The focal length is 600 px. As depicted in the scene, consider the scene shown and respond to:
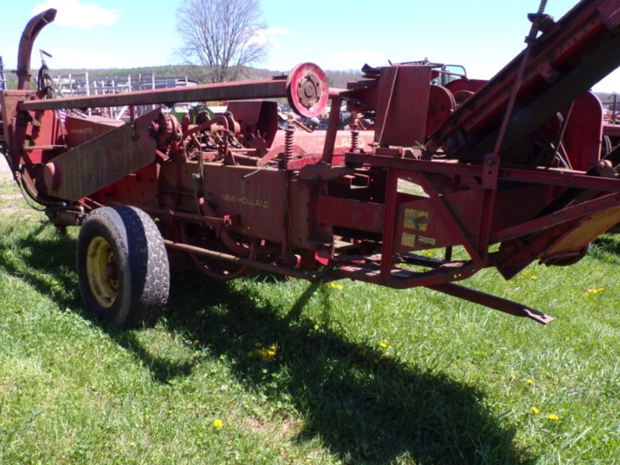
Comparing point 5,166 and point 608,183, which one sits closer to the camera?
point 608,183

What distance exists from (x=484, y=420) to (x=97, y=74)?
53.5 metres

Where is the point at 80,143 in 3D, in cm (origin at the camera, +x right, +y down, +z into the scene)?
(-239, -92, 636)

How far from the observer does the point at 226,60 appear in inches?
1618

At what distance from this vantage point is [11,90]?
6073 mm

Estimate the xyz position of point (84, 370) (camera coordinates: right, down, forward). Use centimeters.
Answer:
(-142, 87, 378)

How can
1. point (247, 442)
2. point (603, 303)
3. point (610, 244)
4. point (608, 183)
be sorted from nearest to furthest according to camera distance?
point (608, 183) → point (247, 442) → point (603, 303) → point (610, 244)

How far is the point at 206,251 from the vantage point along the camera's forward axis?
14.7 ft

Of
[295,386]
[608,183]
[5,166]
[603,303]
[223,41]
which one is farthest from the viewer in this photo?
[223,41]

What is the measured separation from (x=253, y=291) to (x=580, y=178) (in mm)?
3229

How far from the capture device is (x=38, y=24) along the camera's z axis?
240 inches

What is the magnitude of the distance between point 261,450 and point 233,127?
297cm

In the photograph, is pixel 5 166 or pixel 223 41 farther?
pixel 223 41

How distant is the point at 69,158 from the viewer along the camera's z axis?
551 cm

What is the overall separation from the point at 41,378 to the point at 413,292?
3107 millimetres

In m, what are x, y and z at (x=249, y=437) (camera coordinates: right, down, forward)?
(-0.32, 1.10, 3.18)

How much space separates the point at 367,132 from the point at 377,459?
133 inches

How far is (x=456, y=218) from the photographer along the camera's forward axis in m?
3.15

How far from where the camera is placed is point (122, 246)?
14.0ft

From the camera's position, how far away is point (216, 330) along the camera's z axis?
14.9 feet

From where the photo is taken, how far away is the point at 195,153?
474 cm

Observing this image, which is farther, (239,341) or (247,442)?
(239,341)

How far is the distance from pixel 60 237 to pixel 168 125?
341 cm
